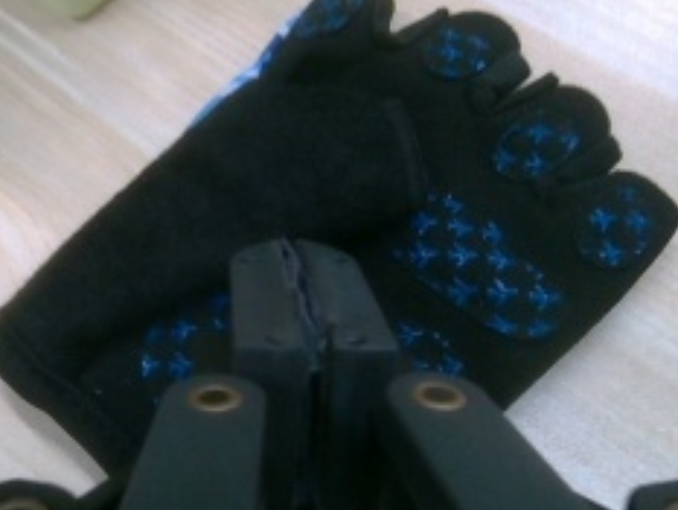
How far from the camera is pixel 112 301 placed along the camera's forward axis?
0.096 meters

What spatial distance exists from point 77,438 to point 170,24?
0.339ft

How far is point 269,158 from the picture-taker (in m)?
0.109

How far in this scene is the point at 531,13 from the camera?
15.5 cm

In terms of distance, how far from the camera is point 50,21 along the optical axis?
150mm

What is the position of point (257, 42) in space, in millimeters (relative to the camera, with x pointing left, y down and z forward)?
(20, -51, 149)

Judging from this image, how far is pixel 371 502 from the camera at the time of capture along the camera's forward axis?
0.077m

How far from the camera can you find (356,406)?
7.6cm

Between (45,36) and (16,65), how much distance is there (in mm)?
11

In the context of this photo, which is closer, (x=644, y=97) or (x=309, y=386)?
(x=309, y=386)

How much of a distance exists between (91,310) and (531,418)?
0.074m

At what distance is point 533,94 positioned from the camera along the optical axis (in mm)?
117

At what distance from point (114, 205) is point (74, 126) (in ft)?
0.143

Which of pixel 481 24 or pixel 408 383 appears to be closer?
pixel 408 383

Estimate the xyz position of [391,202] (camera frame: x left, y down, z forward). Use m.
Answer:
(-0.008, -0.009, 0.106)

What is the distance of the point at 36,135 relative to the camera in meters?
0.136

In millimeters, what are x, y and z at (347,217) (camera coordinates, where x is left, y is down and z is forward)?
(-1, -6, 105)

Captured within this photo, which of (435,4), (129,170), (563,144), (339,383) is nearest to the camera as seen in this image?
(339,383)

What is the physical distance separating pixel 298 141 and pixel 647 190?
0.180 ft

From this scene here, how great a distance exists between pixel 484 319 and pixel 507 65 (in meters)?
0.048

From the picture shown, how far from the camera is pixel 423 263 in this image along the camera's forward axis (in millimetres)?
106

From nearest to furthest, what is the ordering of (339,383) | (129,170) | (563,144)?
(339,383)
(563,144)
(129,170)

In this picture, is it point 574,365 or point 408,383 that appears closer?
point 408,383
